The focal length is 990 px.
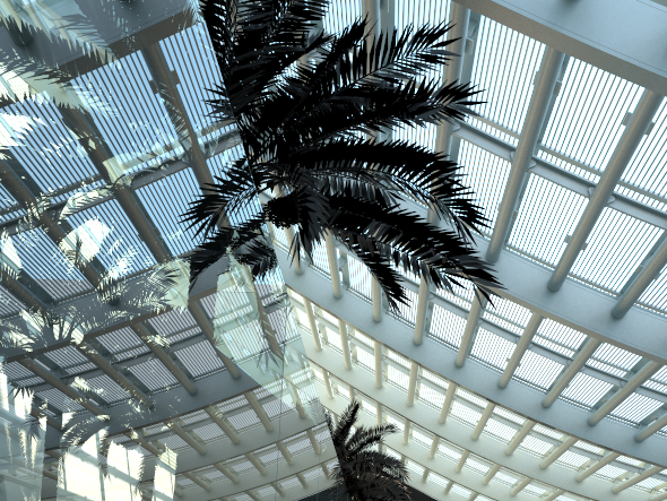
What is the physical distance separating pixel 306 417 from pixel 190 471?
370 centimetres

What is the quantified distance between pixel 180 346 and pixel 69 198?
912mm

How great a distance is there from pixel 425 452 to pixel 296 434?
26642 mm

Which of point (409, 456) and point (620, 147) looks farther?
point (409, 456)

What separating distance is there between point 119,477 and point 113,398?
0.17m

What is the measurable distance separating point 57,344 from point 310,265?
1984 centimetres

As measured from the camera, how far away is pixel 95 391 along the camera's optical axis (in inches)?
71.8

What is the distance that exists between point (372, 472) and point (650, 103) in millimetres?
17899

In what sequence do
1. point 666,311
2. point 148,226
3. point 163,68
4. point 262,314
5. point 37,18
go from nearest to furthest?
point 37,18
point 148,226
point 163,68
point 262,314
point 666,311

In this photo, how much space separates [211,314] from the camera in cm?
300

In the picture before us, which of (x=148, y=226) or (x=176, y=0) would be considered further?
(x=176, y=0)

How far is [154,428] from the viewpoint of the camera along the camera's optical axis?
2270 mm

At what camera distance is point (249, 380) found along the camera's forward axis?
3.78 m

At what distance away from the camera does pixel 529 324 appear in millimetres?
15941

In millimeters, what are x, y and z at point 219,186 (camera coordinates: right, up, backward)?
(-347, 189, -3127)

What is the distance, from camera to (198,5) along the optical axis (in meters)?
2.80

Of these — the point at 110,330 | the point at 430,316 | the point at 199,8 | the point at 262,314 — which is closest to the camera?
the point at 110,330

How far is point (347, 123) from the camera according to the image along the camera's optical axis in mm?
7930

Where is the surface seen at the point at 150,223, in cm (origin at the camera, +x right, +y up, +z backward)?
(-41, 6, -226)

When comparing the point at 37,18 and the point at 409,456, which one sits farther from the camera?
the point at 409,456

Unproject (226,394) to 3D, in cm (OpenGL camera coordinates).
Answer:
(-36, -47, -327)

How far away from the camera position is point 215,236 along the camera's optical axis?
306 cm

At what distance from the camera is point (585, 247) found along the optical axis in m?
13.0
